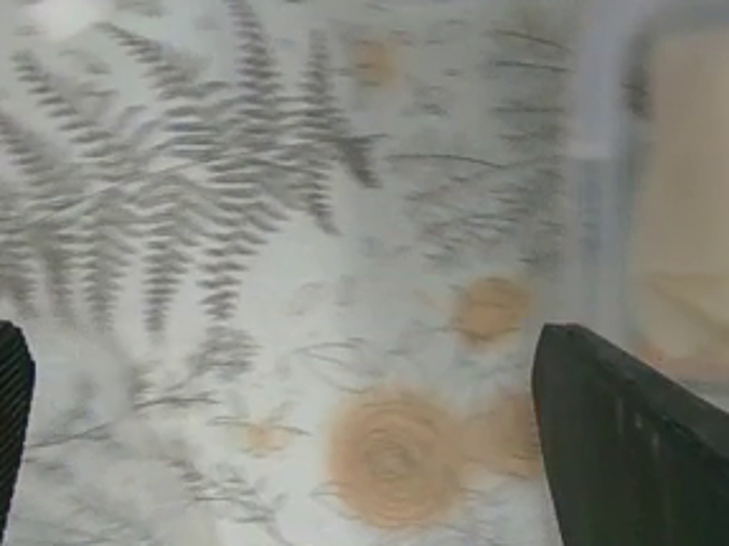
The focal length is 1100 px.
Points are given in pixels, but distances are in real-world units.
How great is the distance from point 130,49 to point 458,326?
131 millimetres

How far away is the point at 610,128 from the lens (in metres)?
0.313

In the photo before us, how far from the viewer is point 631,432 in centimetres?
11.2

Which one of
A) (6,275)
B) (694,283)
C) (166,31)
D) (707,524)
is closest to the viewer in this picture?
(707,524)

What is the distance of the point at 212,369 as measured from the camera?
13.70 inches

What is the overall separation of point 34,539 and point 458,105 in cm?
20.2

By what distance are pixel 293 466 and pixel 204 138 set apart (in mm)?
106

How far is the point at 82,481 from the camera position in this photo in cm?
36.2

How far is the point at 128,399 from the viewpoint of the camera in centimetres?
35.4

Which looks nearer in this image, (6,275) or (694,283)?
(694,283)

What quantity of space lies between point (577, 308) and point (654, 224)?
0.185 feet

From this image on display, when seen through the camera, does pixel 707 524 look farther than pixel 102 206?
No

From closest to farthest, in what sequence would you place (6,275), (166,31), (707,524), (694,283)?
(707,524) → (694,283) → (166,31) → (6,275)

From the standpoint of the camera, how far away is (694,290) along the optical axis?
0.875ft

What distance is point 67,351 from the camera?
13.94 inches

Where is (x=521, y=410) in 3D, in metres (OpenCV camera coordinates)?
(0.046, 0.040, 0.335)

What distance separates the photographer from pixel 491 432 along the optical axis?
33.8 centimetres

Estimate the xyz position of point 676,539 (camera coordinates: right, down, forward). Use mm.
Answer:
(27, 23, 100)

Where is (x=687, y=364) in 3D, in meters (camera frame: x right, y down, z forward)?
(0.076, 0.021, 0.268)

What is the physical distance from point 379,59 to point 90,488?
16.9 cm

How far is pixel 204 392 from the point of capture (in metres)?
0.350

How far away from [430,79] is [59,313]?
0.461 feet
